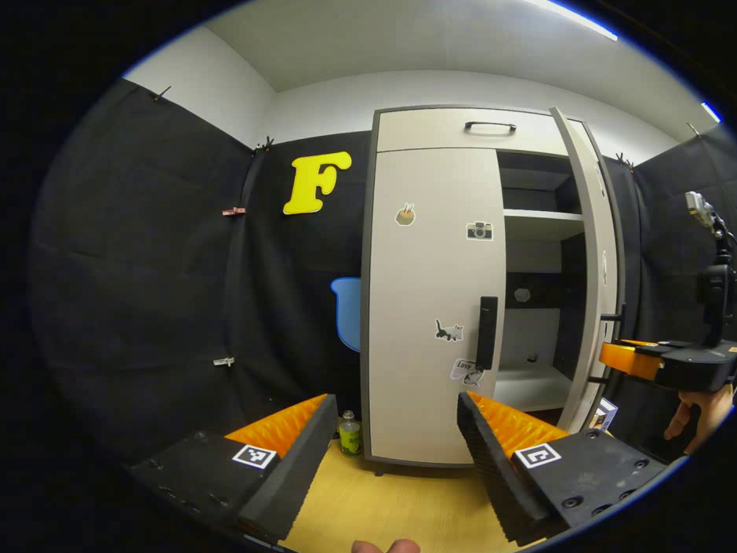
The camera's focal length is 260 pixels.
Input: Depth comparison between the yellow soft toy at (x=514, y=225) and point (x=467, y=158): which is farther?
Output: Yellow soft toy not visible
Input: Depth to the pale shoe cabinet at (x=435, y=131), please. Give it in centimetres. A rough figure will do. Don't use digits.
Output: Forty-seven centimetres
Input: How far away does point (x=459, y=295) sit from the point where this was shot in centimetres? A rough figure will do. Don't use digits.
Output: Forty-three centimetres
Input: Is point (x=264, y=389) at less than 50 centimetres from the camera? (Y/N)
Output: N
Input: Point to the small green bottle.
Output: (x=349, y=434)
Input: Determine whether the dark vertical handle at (x=487, y=332) is located at a distance greater than 20 centimetres from the camera. (Y/N)
Output: Y
